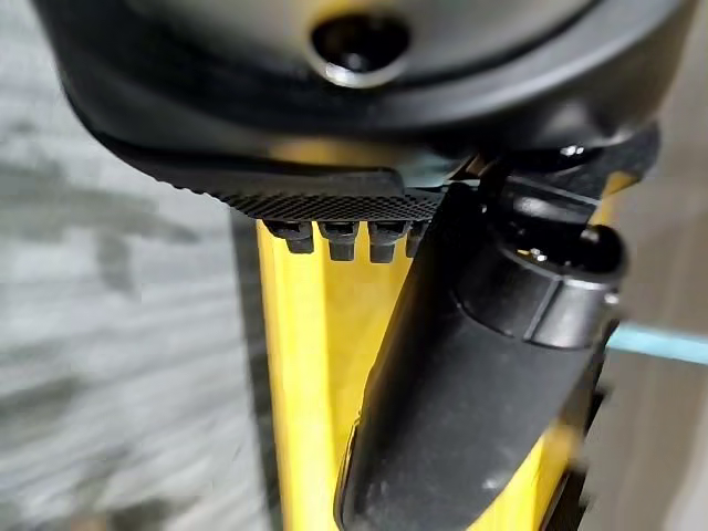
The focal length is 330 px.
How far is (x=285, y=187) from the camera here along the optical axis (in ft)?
0.228

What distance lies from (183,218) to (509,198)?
2.182 ft

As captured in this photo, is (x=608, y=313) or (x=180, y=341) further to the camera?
(x=180, y=341)

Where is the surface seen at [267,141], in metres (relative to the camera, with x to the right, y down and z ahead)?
(-0.016, -0.022, 0.053)

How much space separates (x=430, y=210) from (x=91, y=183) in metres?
0.615

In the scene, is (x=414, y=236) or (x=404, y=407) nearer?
(x=404, y=407)

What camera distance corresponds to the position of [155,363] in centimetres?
60.7

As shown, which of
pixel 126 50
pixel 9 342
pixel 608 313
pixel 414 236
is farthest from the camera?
pixel 9 342

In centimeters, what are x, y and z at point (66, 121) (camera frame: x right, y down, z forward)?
(-43.7, -23.1, 47.8)

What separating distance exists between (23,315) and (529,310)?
2.176ft

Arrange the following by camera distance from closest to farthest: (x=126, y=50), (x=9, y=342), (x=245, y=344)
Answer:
1. (x=126, y=50)
2. (x=9, y=342)
3. (x=245, y=344)

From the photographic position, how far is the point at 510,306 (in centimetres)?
6.2

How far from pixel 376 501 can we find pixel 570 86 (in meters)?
0.101

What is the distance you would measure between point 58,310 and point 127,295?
9.0 cm

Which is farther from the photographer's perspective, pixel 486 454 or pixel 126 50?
pixel 486 454

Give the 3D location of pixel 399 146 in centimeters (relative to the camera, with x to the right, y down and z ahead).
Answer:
(0.5, -2.2, 5.4)

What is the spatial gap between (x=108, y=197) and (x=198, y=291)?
0.211 m

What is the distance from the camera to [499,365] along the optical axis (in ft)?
0.220

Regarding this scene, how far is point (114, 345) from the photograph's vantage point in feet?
1.826

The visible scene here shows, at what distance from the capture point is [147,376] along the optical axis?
59.9 cm

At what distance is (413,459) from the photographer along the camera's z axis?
81 millimetres

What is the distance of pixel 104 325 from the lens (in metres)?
0.544

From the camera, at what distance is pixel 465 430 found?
75 millimetres
